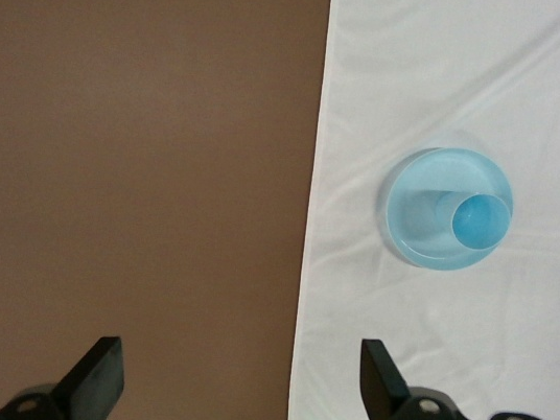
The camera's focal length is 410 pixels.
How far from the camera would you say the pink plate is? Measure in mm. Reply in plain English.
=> I can't tell, because I don't see any pink plate.
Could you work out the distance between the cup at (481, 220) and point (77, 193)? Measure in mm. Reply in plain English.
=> The distance is about 590 millimeters.
